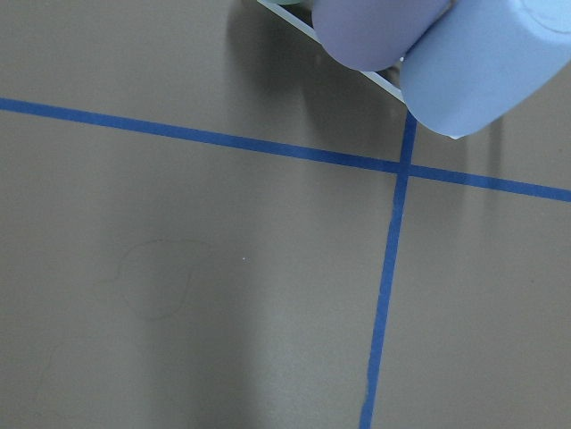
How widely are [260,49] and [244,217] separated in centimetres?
14.5

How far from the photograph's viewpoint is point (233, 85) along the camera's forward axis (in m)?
0.353

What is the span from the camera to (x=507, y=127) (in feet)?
1.165

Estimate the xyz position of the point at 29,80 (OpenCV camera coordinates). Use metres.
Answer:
(-0.219, -0.113, 0.352)

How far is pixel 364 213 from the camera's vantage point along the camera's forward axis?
13.92 inches

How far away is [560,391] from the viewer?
0.353 m

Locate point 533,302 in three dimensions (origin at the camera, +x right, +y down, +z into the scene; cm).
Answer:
(21.3, 7.7, 35.4)

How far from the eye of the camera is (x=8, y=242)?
350 millimetres

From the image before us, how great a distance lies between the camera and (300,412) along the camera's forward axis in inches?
13.84

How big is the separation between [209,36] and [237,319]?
24.4cm

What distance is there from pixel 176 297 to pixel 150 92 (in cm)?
17.6

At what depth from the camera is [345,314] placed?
0.353 meters

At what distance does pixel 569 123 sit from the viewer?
0.356 m

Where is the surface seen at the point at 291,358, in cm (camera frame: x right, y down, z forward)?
(0.5, 12.5, 35.2)

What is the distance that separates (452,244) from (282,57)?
0.217m

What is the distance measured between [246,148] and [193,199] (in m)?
0.063

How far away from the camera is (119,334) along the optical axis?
35.1 centimetres

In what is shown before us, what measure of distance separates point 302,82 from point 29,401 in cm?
35.9
